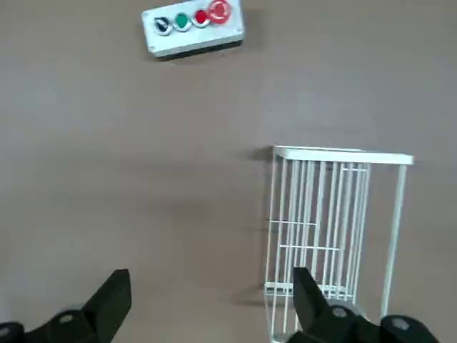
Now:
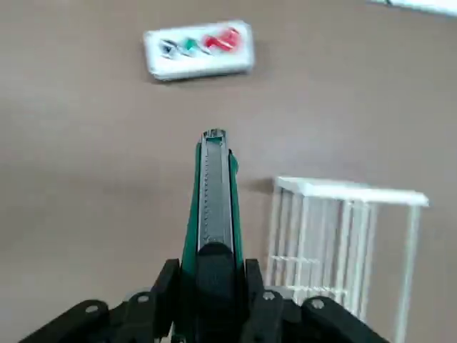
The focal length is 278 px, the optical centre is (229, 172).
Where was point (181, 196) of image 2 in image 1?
[185, 166]
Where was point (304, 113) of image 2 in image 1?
[301, 81]
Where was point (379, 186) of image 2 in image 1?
[379, 150]
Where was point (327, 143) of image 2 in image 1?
[324, 109]
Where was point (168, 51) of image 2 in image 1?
[163, 29]
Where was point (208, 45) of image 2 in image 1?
[199, 18]
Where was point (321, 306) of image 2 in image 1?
on the gripper
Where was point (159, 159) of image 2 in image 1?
[164, 133]
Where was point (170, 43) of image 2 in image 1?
[165, 21]
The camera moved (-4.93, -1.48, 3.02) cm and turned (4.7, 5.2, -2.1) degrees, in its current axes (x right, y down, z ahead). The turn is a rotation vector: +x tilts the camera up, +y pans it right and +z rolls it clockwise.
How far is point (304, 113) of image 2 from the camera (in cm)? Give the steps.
Match in image 1: (301, 81)
Lens distortion: small
With the camera's turn undone = (301, 81) rotated by (-4.7, -5.2, 2.1) degrees = (276, 109)
Disparity in x = 276 - 304 = -28 px
Pixels from centre = 276 - 229 = 47 px
Depth = (focal length · move right - pixels from centre · move ahead) / disparity = (278 · (-4.93) - 47 · 3.02) / (-28) = (-1370.54 - 141.94) / (-28) = -1512.48 / (-28) = 54.0 cm
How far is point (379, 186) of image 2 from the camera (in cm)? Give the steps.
Match in image 1: (379, 150)
Lens distortion: small
With the camera's turn undone = (379, 150) rotated by (-4.7, -5.2, 2.1) degrees = (348, 178)
Disparity in x = 348 - 379 = -31 px
Pixels from centre = 348 - 229 = 119 px
Depth = (focal length · move right - pixels from centre · move ahead) / disparity = (278 · (-4.93) - 119 · 3.02) / (-31) = (-1370.54 - 359.38) / (-31) = -1729.92 / (-31) = 55.8 cm
